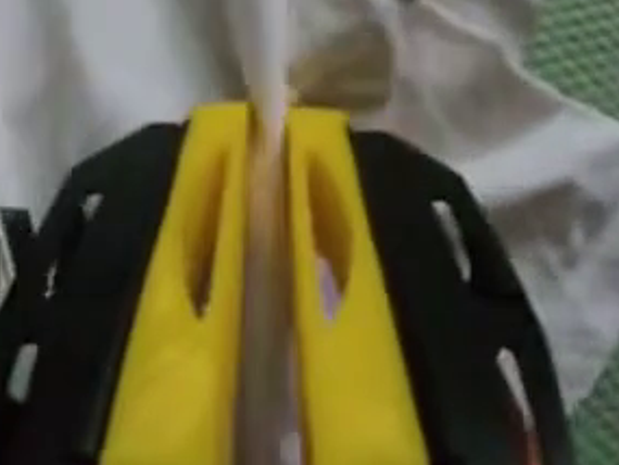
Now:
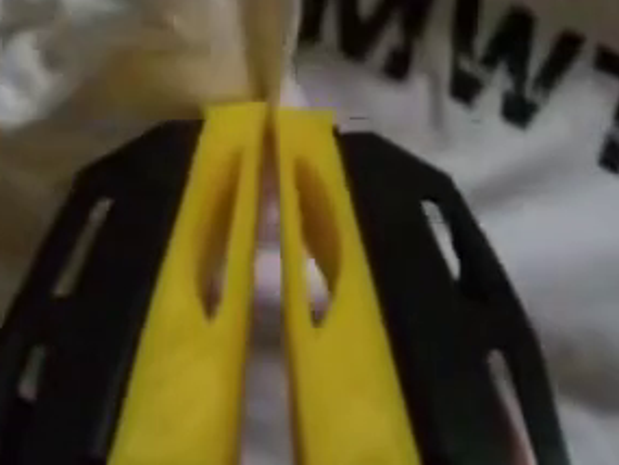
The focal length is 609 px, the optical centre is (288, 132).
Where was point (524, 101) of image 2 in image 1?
moved
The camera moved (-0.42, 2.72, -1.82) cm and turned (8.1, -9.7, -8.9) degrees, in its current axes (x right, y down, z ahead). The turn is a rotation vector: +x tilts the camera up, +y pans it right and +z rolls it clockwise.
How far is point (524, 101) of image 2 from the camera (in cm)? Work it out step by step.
Match in image 1: it moved, so can't triangulate
Estimated depth ≈ 24.1 cm
